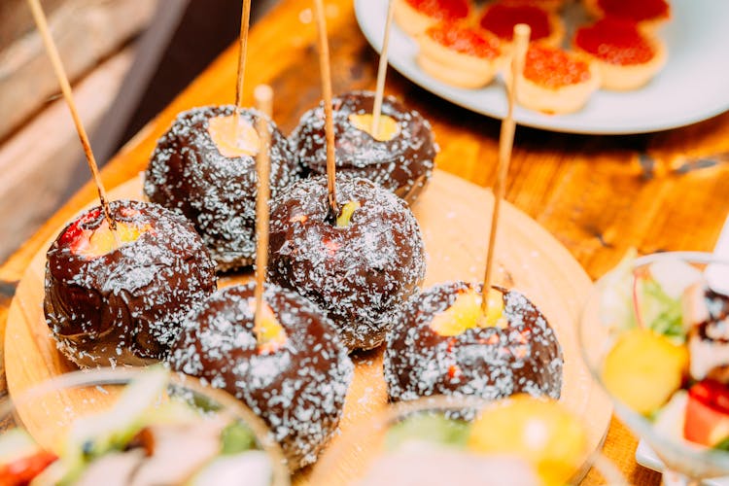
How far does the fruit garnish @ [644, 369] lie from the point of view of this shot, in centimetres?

43.2 centimetres

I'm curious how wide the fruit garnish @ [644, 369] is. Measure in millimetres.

30 millimetres

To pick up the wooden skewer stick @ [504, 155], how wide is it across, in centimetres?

0.4 centimetres

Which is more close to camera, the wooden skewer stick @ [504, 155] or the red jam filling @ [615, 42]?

the wooden skewer stick

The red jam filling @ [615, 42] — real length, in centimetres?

4.7 centimetres

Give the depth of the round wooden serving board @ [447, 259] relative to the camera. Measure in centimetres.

59.1 centimetres

